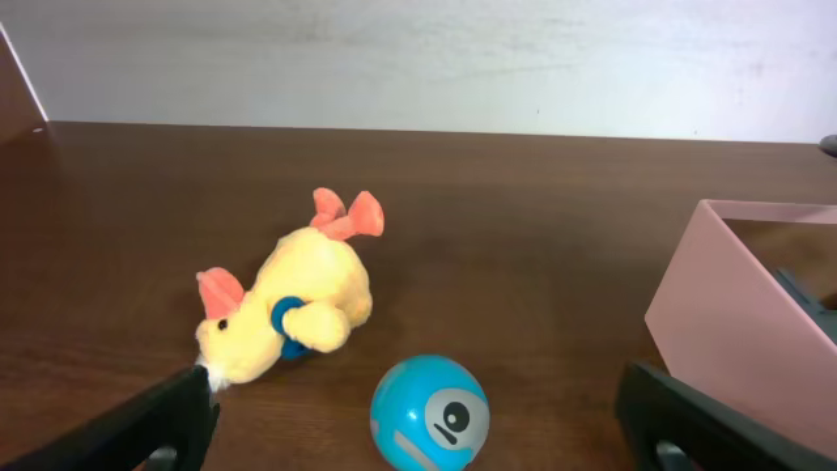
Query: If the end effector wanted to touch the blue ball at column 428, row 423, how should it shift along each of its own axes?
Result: 0.4 centimetres to the right, 8.3 centimetres down and 6.0 centimetres forward.
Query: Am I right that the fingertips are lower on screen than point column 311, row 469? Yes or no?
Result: No.
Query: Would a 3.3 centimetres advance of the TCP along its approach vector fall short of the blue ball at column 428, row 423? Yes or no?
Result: Yes.
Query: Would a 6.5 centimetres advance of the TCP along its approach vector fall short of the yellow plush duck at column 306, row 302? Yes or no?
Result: Yes.
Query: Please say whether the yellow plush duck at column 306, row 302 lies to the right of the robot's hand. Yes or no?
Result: No.
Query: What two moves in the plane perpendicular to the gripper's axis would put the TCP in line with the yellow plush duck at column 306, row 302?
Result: 6.9 centimetres to the left and 7.8 centimetres down.
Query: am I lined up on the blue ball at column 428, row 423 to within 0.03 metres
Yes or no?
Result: No.
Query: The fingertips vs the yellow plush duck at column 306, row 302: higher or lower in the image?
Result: Lower.
